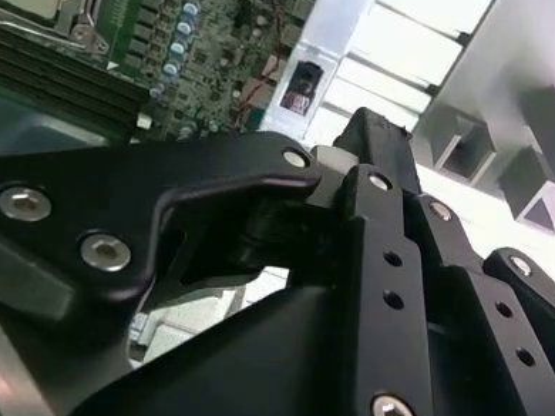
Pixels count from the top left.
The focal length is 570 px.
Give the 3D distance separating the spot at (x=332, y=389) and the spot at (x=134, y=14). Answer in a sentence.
It comes to 12.5in.

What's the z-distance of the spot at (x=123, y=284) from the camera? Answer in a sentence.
I'd estimate 2.9in.

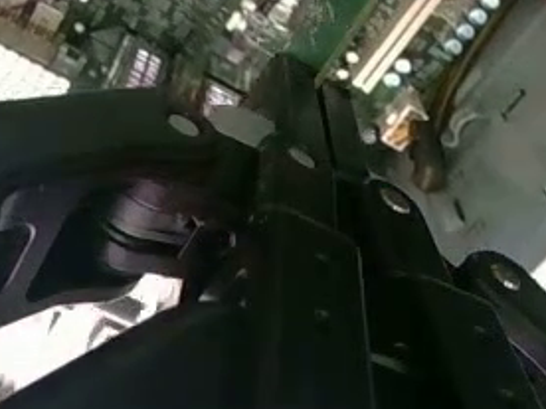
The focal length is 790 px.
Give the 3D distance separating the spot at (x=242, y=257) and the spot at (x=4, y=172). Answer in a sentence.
It comes to 1.2in.

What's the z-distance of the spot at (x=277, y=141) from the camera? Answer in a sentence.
I'd estimate 5.1in.

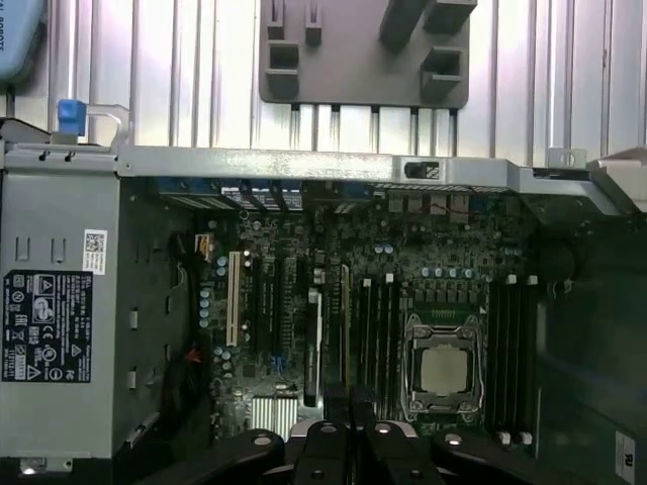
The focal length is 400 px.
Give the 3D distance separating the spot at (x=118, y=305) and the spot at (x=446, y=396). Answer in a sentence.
It comes to 11.6in.

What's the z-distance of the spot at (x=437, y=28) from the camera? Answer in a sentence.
I'd estimate 15.3in.

